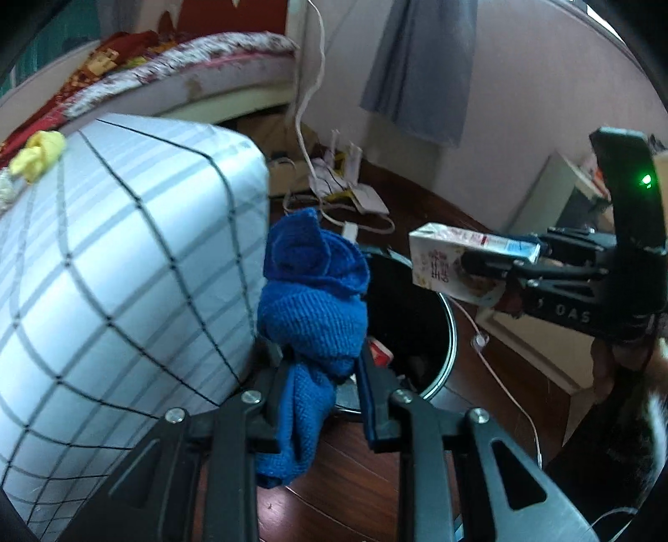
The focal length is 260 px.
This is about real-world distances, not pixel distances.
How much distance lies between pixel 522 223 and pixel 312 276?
84.4 centimetres

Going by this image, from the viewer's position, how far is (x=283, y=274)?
0.106 metres

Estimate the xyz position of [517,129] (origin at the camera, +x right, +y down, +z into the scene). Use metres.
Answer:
(0.557, -0.451, 0.480)

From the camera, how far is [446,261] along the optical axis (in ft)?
0.607

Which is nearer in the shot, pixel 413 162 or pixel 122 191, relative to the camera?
pixel 122 191

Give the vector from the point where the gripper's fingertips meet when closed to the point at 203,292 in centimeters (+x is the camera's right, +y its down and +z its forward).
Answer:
(-8.0, -3.0, 2.3)

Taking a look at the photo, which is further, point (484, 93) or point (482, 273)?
point (484, 93)

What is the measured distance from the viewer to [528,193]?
0.583 m

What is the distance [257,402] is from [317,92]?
1050mm

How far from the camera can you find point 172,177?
10.7cm

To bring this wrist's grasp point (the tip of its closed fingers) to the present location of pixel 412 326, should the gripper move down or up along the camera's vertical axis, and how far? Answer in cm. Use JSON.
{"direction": "down", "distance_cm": 3.5}

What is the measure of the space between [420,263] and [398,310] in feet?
0.751

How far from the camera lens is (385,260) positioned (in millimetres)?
369

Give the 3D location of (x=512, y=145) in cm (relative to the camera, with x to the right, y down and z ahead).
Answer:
(55.6, -41.6, 52.4)

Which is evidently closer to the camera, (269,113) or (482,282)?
(482,282)

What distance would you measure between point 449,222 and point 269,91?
31.41 inches

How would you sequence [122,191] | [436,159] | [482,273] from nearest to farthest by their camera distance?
[122,191], [482,273], [436,159]

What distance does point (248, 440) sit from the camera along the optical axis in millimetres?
58

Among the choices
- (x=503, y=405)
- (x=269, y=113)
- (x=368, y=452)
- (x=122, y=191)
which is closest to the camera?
(x=122, y=191)

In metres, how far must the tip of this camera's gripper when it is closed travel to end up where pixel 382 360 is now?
0.319

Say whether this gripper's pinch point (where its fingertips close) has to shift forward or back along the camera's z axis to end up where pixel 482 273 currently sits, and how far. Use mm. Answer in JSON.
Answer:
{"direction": "forward", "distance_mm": 21}

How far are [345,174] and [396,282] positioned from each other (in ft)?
1.957

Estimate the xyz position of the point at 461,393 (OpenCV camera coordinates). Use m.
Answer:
(0.305, 0.248, 0.483)

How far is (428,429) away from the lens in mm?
58

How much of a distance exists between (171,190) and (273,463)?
128mm

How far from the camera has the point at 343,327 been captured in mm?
94

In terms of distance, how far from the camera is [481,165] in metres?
0.636
